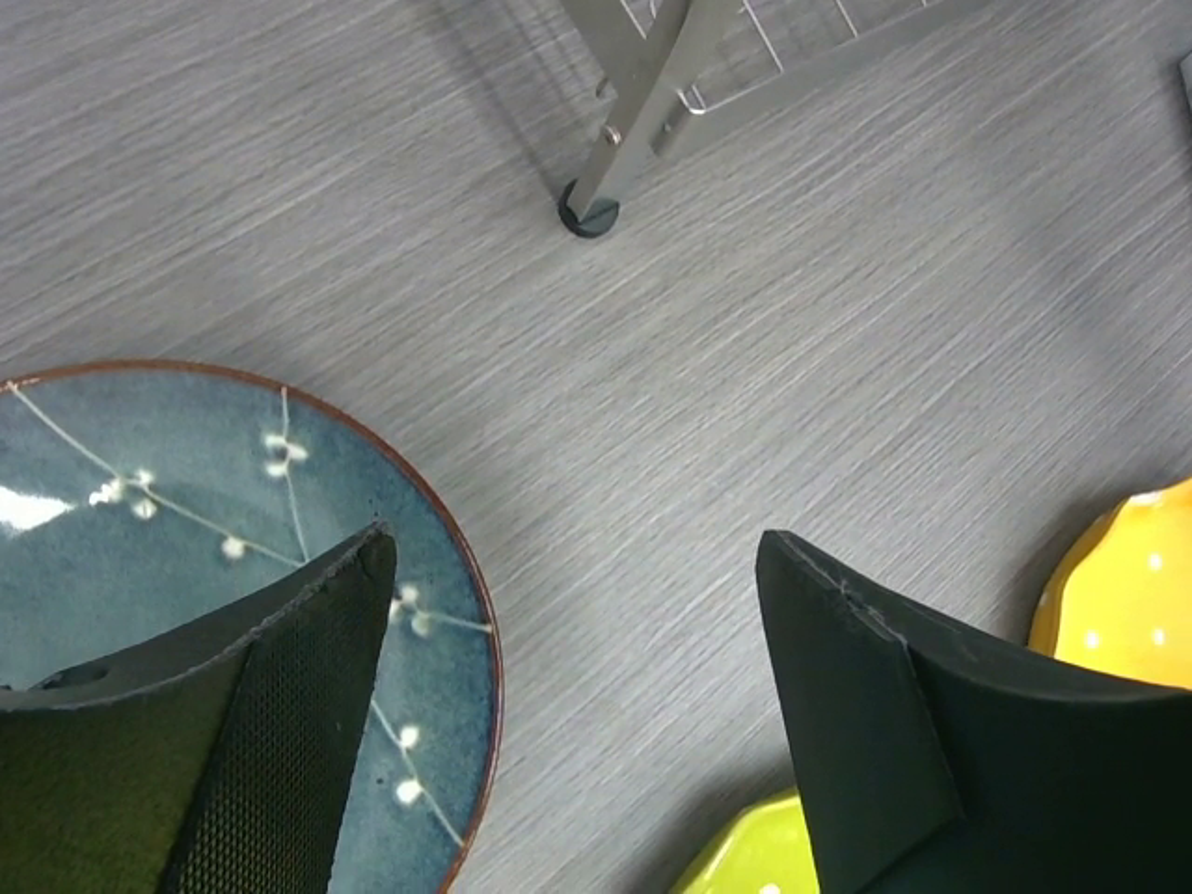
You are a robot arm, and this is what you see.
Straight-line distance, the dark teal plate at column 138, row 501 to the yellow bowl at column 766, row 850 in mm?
252 mm
